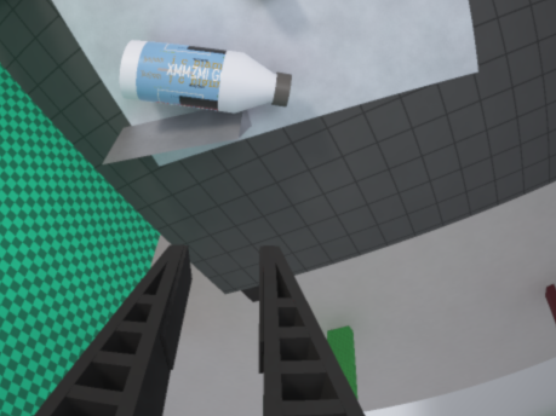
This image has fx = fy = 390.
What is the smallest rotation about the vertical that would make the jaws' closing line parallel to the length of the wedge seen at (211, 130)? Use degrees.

13

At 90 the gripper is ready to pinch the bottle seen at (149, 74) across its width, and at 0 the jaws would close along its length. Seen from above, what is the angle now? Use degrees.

9

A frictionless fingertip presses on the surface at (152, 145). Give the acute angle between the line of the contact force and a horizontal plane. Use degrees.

0

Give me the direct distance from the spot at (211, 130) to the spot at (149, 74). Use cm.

8

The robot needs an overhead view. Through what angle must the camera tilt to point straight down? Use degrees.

44

